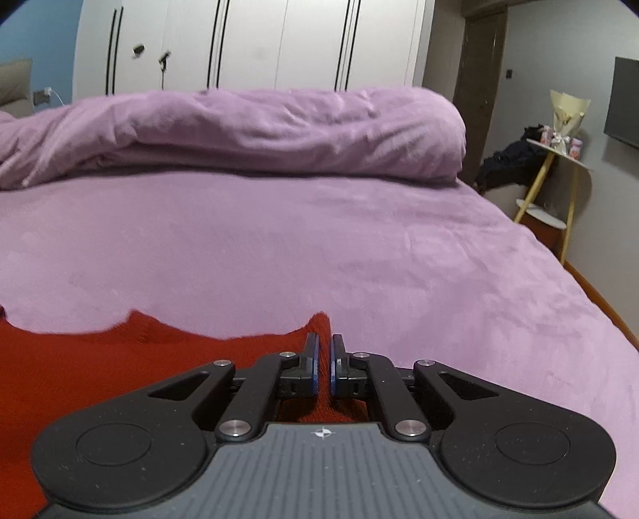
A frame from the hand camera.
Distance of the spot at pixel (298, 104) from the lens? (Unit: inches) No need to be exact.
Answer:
21 inches
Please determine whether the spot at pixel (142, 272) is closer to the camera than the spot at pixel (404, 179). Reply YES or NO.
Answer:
YES
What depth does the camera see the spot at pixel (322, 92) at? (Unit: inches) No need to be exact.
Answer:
24 inches
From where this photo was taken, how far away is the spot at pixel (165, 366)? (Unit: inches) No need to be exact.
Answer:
5 inches
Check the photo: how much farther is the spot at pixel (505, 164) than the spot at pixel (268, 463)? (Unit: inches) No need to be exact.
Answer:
62 inches
